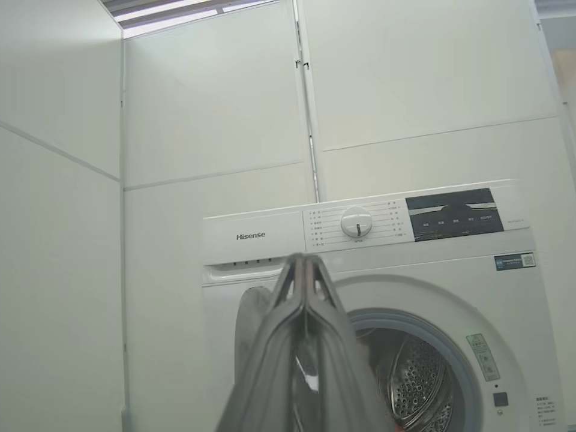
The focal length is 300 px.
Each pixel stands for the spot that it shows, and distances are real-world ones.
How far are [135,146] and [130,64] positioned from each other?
36.0cm

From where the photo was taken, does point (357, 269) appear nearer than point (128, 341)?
Yes

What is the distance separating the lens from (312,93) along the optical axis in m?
1.025

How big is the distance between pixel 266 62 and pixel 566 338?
133.9 cm

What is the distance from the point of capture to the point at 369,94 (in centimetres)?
98.6

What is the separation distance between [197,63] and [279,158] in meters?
0.513

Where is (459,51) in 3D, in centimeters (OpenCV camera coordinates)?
(57.7, -55.6, 94.6)

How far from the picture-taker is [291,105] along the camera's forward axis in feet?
3.383

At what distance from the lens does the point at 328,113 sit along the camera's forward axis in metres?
1.007

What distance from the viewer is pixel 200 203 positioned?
3.463 feet

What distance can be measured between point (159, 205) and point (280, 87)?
24.06 inches

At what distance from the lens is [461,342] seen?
17.72 inches

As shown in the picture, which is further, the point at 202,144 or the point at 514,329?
the point at 202,144

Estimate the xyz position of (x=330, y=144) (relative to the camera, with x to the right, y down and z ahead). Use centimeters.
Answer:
(14.4, -24.0, 99.6)

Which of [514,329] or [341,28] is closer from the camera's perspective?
[514,329]

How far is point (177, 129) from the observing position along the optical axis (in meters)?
1.103

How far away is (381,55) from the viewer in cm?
99.2

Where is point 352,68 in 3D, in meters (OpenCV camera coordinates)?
(0.224, -0.515, 1.006)

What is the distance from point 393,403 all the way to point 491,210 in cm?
36.6

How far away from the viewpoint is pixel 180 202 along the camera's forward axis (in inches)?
42.01

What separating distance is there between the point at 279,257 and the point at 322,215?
102 millimetres
